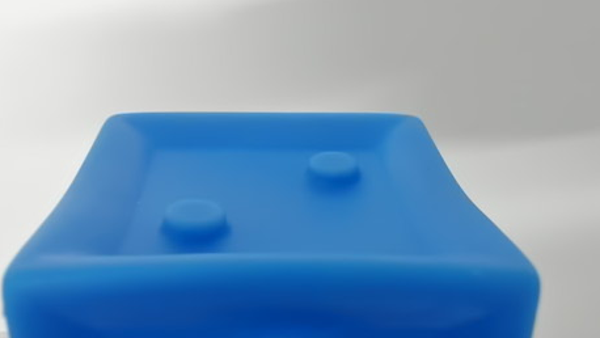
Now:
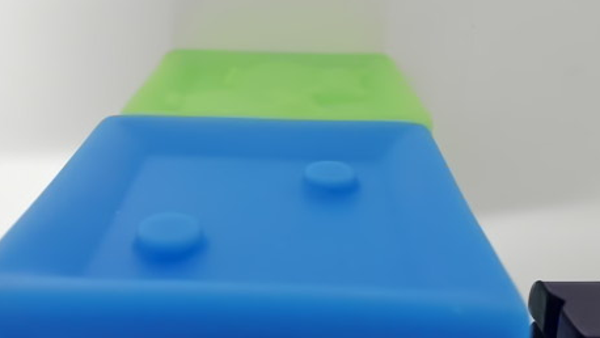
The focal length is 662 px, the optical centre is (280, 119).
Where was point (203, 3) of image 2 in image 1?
out of view
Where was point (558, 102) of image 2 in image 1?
out of view
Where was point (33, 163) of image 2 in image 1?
out of view
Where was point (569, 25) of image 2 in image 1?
out of view
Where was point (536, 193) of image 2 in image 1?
out of view
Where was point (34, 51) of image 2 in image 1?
out of view
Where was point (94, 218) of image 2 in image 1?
moved
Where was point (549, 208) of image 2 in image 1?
out of view
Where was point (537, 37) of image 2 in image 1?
out of view
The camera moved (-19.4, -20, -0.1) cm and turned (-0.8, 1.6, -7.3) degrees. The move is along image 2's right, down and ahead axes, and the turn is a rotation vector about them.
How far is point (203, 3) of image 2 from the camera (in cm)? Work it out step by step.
In image 1: out of view, so can't triangulate
Depth ≈ 15.8 cm
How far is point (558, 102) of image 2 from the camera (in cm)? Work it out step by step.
In image 1: out of view, so can't triangulate
Depth ≈ 16.4 cm
